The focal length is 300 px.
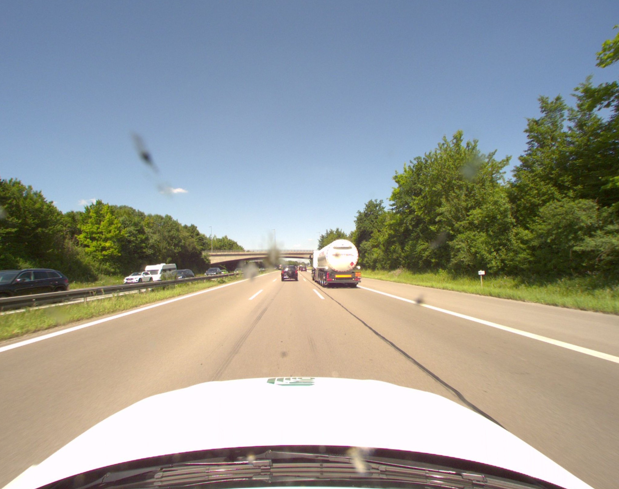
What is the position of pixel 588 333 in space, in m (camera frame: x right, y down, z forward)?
(5.95, 1.93, 6.74)

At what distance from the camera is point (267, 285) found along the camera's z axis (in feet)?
77.3

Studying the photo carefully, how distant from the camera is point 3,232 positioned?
2932 cm

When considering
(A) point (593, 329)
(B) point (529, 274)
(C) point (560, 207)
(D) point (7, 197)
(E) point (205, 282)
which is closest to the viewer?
(A) point (593, 329)

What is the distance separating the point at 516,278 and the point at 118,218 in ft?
195

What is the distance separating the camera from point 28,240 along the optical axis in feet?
106

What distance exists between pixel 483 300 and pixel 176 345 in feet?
41.5

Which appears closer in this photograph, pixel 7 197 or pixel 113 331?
pixel 113 331

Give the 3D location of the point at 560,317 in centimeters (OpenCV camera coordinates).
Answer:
(704, 207, 883)

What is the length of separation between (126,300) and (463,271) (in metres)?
24.4

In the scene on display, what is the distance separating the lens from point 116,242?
4795cm

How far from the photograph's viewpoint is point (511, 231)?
19.6 metres

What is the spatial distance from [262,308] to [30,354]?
260 inches

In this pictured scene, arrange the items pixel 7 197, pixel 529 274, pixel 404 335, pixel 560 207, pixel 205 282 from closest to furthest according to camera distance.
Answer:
pixel 404 335 → pixel 560 207 → pixel 529 274 → pixel 205 282 → pixel 7 197

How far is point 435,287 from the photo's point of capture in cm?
2097

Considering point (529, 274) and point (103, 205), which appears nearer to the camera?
point (529, 274)

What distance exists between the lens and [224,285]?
24705mm

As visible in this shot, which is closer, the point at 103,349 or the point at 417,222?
the point at 103,349

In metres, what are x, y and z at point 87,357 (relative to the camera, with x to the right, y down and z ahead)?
(-3.84, 1.93, 4.69)

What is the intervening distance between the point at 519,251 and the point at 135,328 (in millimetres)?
20469

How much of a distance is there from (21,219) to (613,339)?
46814mm

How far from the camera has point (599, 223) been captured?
1423 centimetres

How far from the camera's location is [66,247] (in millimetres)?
40618
